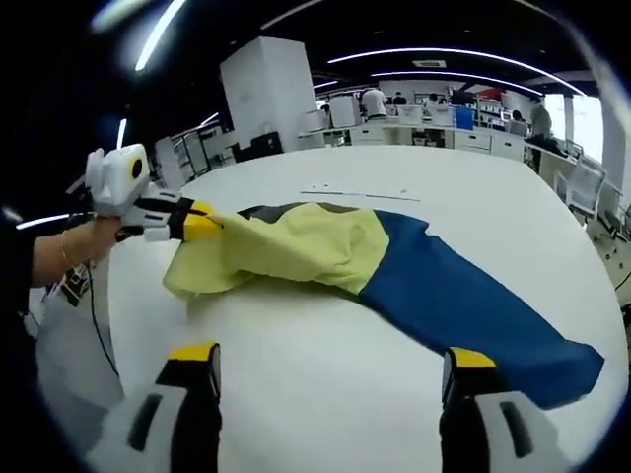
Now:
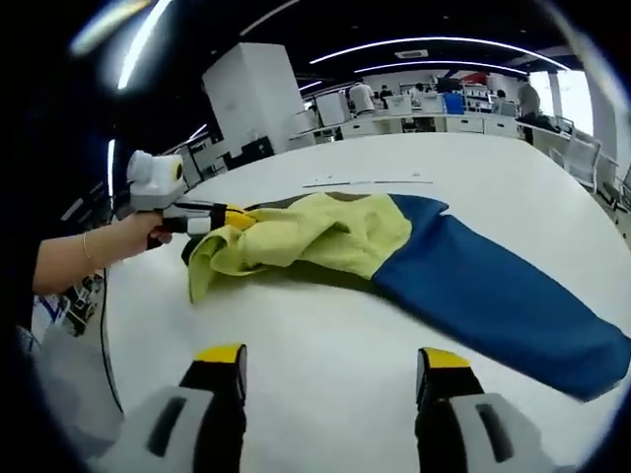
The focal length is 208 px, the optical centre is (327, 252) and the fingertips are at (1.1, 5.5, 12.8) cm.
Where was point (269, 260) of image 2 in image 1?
[251, 267]
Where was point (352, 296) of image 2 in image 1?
[337, 306]
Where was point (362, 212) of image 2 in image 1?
[347, 224]
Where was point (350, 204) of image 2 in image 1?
[338, 216]
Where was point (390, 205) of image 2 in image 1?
[374, 220]
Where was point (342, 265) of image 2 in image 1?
[326, 275]
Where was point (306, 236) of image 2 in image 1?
[292, 245]
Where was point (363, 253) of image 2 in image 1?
[345, 263]
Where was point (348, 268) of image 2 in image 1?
[332, 279]
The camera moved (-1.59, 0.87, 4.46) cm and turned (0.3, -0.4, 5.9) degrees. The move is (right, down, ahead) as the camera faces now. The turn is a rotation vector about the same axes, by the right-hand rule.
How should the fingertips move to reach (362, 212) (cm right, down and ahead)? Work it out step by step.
Match in image 1: (347, 224)
Lens distortion: small
With the camera's turn undone = (347, 224) rotated by (-0.3, 0.4, -5.9) degrees = (346, 223)
Shift in x = 346 − 362 = -16 px
Pixels from centre = 346 − 327 = 19 px
Depth = (focal length × move right − pixels from centre × move ahead) ÷ shift = (208 × (-1.59) − 19 × 4.46) ÷ (-16) = (-330.72 − 84.74) ÷ (-16) = -415.46 ÷ (-16) = 26.0 cm
Right of the camera ≈ 4.5 cm
Down from the camera ≈ -5.1 cm
Offset = (right, down, depth) − fingertips = (4.5, -5.1, 26.0) − (1.1, 5.5, 12.8) = (3.4, -10.6, 13.2) cm
Is that point where the fingertips would close? no
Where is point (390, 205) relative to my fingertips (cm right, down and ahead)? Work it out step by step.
Match in image 1: (374, 220)
Lens distortion: too large to triangulate
Depth by eye ≈ 26.6 cm
Right of the camera ≈ 8.5 cm
Down from the camera ≈ -6.3 cm
Offset = (right, down, depth) − fingertips = (8.5, -6.3, 26.6) − (1.1, 5.5, 12.8) = (7.4, -11.8, 13.8) cm
Is that point where the fingertips would close? no
